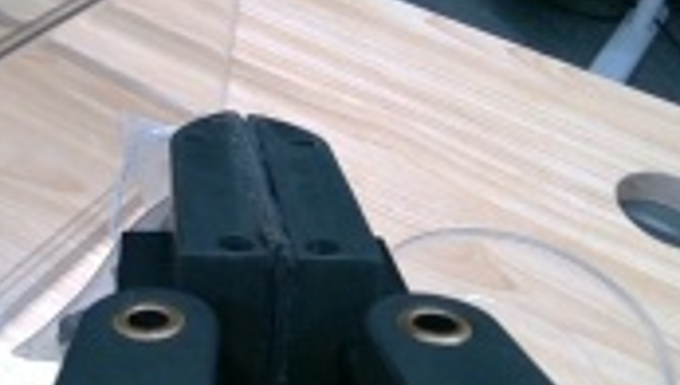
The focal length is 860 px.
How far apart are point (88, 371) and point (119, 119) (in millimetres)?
241

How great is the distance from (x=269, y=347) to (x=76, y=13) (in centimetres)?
18.6

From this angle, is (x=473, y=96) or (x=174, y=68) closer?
(x=174, y=68)

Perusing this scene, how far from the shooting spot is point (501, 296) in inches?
13.63

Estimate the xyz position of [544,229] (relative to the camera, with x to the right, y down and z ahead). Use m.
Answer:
(0.082, 0.015, 0.381)

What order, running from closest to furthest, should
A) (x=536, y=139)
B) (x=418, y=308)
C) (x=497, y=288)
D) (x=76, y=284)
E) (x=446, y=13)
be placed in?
(x=418, y=308) < (x=76, y=284) < (x=497, y=288) < (x=536, y=139) < (x=446, y=13)

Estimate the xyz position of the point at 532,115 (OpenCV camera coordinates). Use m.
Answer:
(0.091, -0.038, 0.442)

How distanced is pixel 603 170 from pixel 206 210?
354 millimetres

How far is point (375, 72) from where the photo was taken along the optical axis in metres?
0.45

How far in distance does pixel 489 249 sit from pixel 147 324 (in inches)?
11.80

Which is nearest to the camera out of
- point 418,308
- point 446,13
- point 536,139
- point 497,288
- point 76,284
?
point 418,308

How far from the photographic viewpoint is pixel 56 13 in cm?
23.7

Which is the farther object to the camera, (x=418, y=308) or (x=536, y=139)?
(x=536, y=139)

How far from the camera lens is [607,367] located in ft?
1.09

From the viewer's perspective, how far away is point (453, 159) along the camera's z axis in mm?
405

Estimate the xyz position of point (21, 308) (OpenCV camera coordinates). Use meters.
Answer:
(-0.113, 0.042, 0.291)

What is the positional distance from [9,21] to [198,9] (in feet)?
0.52

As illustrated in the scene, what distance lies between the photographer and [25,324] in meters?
0.29

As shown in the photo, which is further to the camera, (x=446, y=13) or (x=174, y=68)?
(x=446, y=13)

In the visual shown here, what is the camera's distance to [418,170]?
39.4 centimetres

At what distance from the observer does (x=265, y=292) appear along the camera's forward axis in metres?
0.09

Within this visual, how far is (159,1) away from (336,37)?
19.2cm

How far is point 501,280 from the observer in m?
0.35
